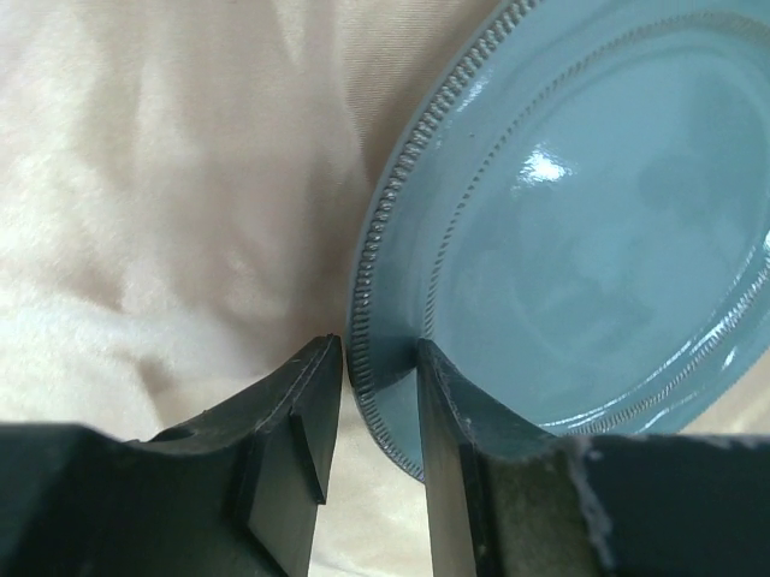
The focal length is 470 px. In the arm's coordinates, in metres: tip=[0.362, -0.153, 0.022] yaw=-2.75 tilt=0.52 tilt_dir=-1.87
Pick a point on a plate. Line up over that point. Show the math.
Plate: at (568, 225)
Going straight down, the gripper lands at: (375, 344)
Offset right in the picture ≈ 0.069 m
Offset up in the picture ≈ 0.031 m
Picture right, in the arm's axes = (cos(yaw), sin(yaw)) = (cos(-2.75), sin(-2.75)) = (-0.924, -0.382)
Picture up, in the arm's axes = (-sin(yaw), cos(yaw)) = (0.382, -0.924)
Move = offset right × picture right + offset up × picture up = 0.069 × (-0.924, -0.382) + 0.031 × (0.382, -0.924) = (-0.052, -0.055) m
Goal = tip + move = (0.362, -0.153) + (-0.052, -0.055) = (0.310, -0.208) m
Distance to move = √((-0.052)² + (-0.055)²) = 0.076 m
Already lined up (within 0.02 m)? 0.076 ≥ 0.02, so no
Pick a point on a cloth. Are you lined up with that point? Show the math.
Cloth: at (196, 144)
Going straight down, the gripper lands at: (375, 344)
Offset right in the picture ≈ -0.043 m
Offset up in the picture ≈ 0.063 m
Picture right, in the arm's axes = (cos(yaw), sin(yaw)) = (cos(-2.75), sin(-2.75)) = (-0.924, -0.382)
Picture up, in the arm's axes = (-sin(yaw), cos(yaw)) = (0.382, -0.924)
Move = offset right × picture right + offset up × picture up = -0.043 × (-0.924, -0.382) + 0.063 × (0.382, -0.924) = (0.064, -0.042) m
Goal = tip + move = (0.362, -0.153) + (0.064, -0.042) = (0.426, -0.195) m
Distance to move = √(0.064² + (-0.042)²) = 0.077 m
Lined up (within 0.02 m)? 0.077 ≥ 0.02, so no
